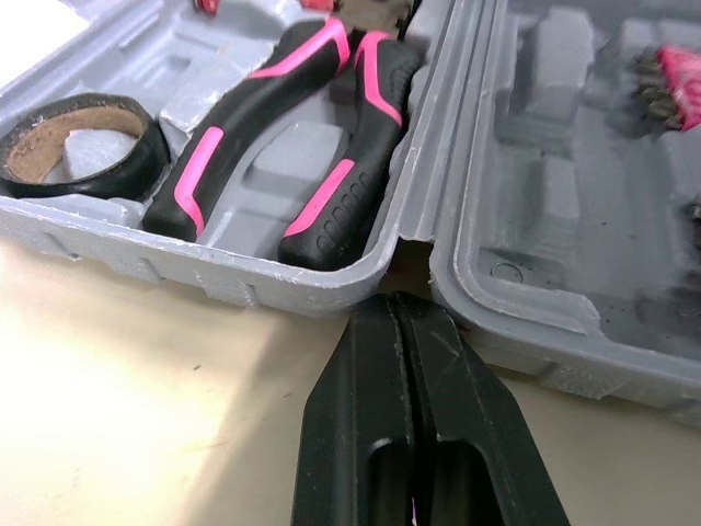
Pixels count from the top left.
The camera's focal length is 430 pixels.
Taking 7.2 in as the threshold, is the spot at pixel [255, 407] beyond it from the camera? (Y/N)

N

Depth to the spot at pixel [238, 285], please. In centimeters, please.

9.1 cm

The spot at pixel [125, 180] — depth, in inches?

4.2 in

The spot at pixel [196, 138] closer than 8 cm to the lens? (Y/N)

N

